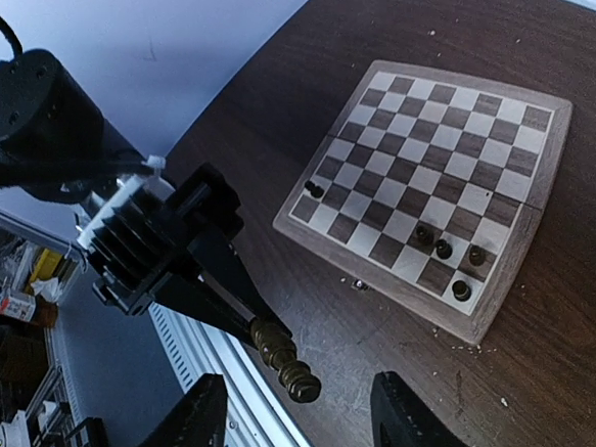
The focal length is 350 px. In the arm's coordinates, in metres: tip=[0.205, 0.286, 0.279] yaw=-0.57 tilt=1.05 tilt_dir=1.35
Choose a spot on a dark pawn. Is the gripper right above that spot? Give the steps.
Dark pawn: pixel (444, 250)
Going straight down, the gripper lands at: (441, 380)
Offset right in the image ≈ 0.027 m
Offset up in the image ≈ 0.117 m
Image right, in the arm's axes = (cos(yaw), sin(yaw)) = (cos(-0.57), sin(-0.57)) = (0.842, -0.540)
Image up, in the arm's axes = (-sin(yaw), cos(yaw)) = (0.540, 0.842)
Move = offset right × image right + offset up × image up = 0.027 × (0.842, -0.540) + 0.117 × (0.540, 0.842) = (0.086, 0.084) m
Target = tip + move = (0.205, 0.286) + (0.086, 0.084) = (0.291, 0.370) m
Distance to move = √(0.086² + 0.084²) = 0.120 m
Lined up (within 0.02 m)? 0.120 ≥ 0.02, so no
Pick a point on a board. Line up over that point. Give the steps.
Board: pixel (446, 154)
Going straight down, the gripper lands at: (441, 380)
Offset right in the image ≈ 0.054 m
Offset up in the image ≈ 0.229 m
Image right, in the arm's axes = (cos(yaw), sin(yaw)) = (cos(-0.57), sin(-0.57)) = (0.842, -0.540)
Image up, in the arm's axes = (-sin(yaw), cos(yaw)) = (0.540, 0.842)
Move = offset right × image right + offset up × image up = 0.054 × (0.842, -0.540) + 0.229 × (0.540, 0.842) = (0.169, 0.164) m
Target = tip + move = (0.205, 0.286) + (0.169, 0.164) = (0.374, 0.450) m
Distance to move = √(0.169² + 0.164²) = 0.235 m
Lined up before the move (within 0.02 m)? 0.235 ≥ 0.02, so no
